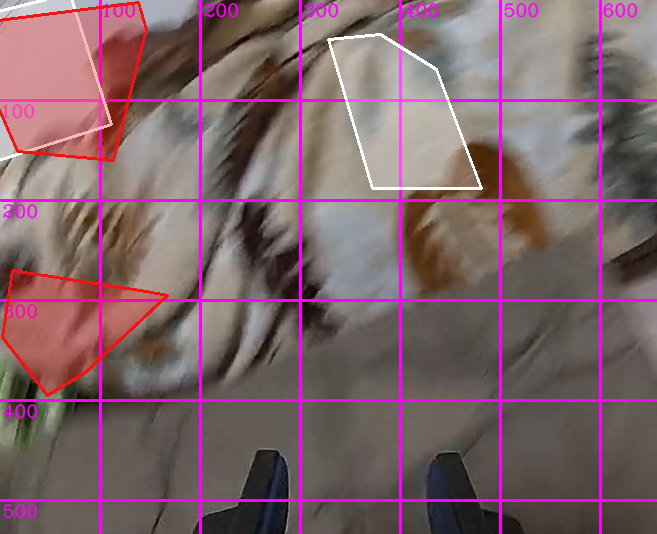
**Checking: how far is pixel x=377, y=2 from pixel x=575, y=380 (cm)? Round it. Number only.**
33

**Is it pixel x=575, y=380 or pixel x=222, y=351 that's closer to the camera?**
pixel x=575, y=380

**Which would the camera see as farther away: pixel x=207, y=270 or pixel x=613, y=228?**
pixel x=207, y=270

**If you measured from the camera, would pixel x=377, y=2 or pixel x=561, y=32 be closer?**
pixel x=561, y=32

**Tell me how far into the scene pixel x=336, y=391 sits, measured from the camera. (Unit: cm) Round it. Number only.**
26

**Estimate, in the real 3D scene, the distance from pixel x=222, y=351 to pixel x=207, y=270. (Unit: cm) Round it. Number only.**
7

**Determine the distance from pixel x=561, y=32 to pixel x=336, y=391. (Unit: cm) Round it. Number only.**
26

